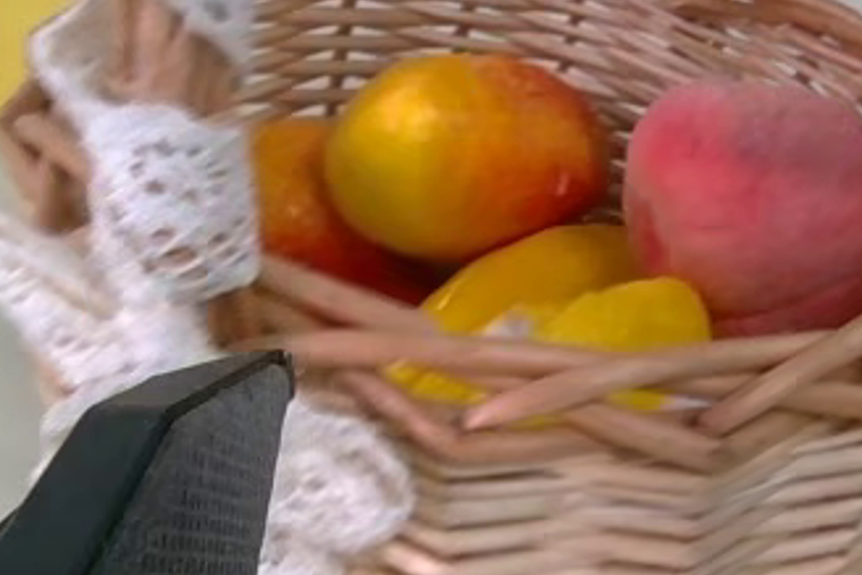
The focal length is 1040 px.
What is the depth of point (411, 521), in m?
0.145
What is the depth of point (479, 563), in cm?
15.0
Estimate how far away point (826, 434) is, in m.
0.152
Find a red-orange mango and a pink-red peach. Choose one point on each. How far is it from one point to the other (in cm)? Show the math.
Red-orange mango: at (466, 148), depth ≈ 23.9 cm
Pink-red peach: at (768, 198), depth ≈ 22.1 cm
Difference across the image ≈ 6.7 cm
Depth difference = 23.9 − 22.1 = 1.8 cm
Distance = √(difference across the image² + depth difference²) = √(6.7² + 1.8²) = 6.9 cm
